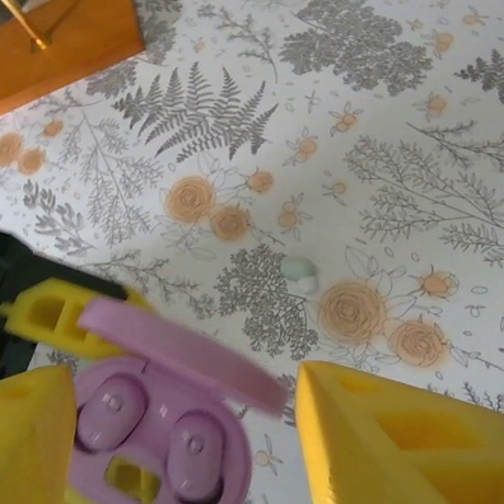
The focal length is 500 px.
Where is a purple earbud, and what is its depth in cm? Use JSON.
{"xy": [112, 414], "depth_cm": 13.9}
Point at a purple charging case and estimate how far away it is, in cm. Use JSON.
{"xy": [191, 373], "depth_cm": 11.8}
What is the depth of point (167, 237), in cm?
38.9
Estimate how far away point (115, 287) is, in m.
0.161
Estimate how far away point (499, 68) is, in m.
0.351
